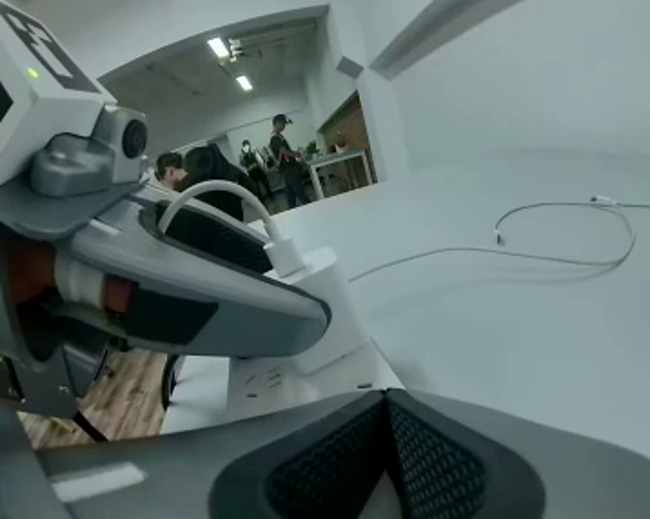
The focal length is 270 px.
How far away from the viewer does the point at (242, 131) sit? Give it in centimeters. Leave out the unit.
518.7
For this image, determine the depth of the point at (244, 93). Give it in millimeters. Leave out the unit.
4917
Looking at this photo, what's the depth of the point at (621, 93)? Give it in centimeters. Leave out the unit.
41.7
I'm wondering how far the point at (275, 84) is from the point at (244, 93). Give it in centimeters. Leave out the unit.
62.0
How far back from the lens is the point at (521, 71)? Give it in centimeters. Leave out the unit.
77.4
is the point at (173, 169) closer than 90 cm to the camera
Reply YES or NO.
NO
